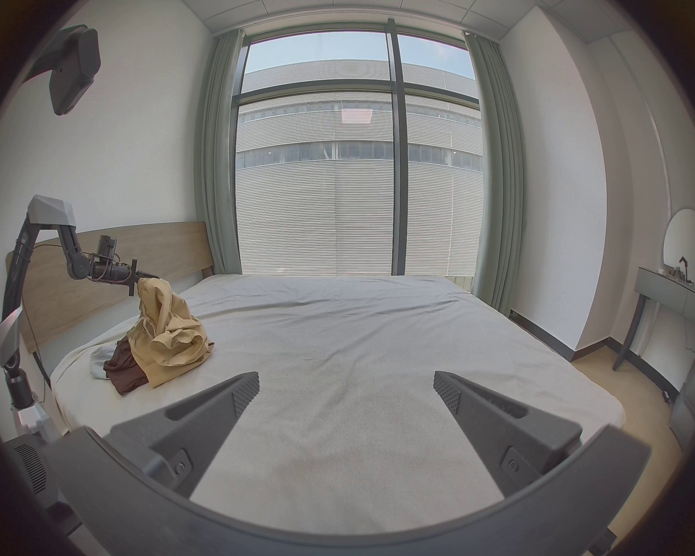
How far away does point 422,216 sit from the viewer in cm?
141.8

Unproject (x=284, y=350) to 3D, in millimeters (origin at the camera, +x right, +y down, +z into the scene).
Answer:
(-206, 236, 577)

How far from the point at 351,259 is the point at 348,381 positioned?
1237 millimetres

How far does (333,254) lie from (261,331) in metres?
1.027

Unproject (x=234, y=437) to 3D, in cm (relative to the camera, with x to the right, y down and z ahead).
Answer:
(-23.0, 32.4, 27.5)

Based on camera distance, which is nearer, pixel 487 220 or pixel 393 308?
pixel 393 308

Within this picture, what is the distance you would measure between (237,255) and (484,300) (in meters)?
2.170

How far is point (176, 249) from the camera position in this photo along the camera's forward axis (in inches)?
41.47

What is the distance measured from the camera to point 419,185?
136.0 centimetres

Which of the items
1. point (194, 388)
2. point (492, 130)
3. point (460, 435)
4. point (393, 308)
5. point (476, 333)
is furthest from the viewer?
point (492, 130)

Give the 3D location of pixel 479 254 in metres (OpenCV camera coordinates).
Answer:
(1.113, -0.202, 1.397)

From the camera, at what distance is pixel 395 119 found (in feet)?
4.137

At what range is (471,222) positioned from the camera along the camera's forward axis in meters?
1.414

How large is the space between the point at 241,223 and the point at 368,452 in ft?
5.817

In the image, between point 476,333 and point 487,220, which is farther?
point 487,220

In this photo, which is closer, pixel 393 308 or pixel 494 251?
pixel 393 308

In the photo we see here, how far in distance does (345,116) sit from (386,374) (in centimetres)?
183.4

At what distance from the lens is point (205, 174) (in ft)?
3.983

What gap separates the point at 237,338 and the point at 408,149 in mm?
1673

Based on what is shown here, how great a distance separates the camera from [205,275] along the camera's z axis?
1.400m

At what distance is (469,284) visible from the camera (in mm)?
1538

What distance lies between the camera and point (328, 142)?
1.365 m

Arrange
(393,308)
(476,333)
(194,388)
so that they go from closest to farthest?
(194,388)
(476,333)
(393,308)
